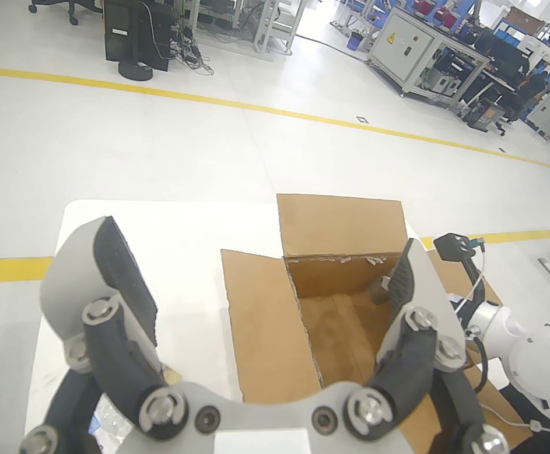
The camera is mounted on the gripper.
Query: For this image, determine the depth of the point at (547, 109).
A. 5.8 m
B. 8.4 m
C. 3.9 m
Result: A. 5.8 m
Query: How far does the camera sit from the point at (339, 59)?
A. 1.5 m
B. 2.5 m
C. 4.2 m
Result: C. 4.2 m
Query: Do you think the point at (324, 277) or the point at (199, 129) is closer to the camera?
A. the point at (324, 277)
B. the point at (199, 129)
Result: A. the point at (324, 277)
Query: Which is nearer in depth, the point at (65, 81) or the point at (200, 231)?
A. the point at (200, 231)
B. the point at (65, 81)
Result: A. the point at (200, 231)
Query: More than 0.1 m between the camera and the point at (249, 339)?
A. No
B. Yes
Result: B. Yes
